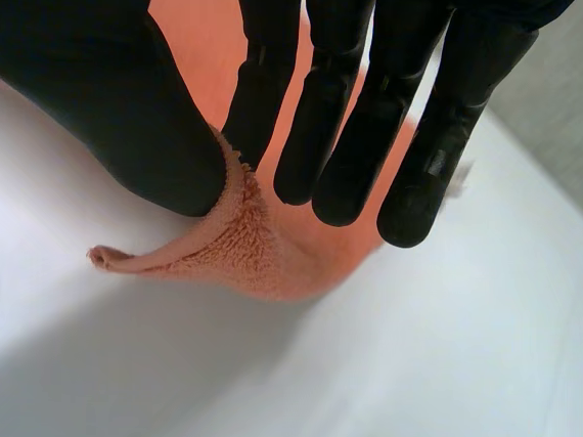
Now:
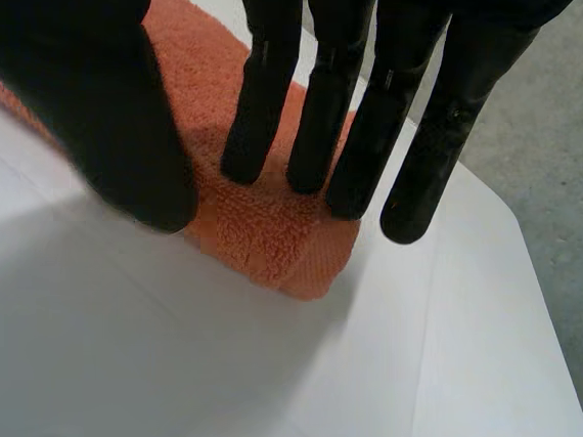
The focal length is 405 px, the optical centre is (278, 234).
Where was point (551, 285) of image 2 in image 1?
out of view
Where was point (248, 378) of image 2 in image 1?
out of view
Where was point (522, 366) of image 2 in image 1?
out of view
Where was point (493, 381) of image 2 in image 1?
out of view
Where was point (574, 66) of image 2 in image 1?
out of view
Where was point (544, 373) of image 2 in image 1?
out of view
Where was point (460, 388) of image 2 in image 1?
out of view
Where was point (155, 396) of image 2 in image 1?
out of view
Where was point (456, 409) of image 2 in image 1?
out of view
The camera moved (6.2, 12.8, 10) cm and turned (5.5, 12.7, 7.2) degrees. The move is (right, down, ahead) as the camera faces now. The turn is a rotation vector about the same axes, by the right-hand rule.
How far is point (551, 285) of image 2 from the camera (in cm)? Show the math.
Match in image 1: out of view, so can't triangulate
Depth ≈ 59.4 cm
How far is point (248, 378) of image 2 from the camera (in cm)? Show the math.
Match in image 1: out of view, so can't triangulate
Depth ≈ 12.1 cm
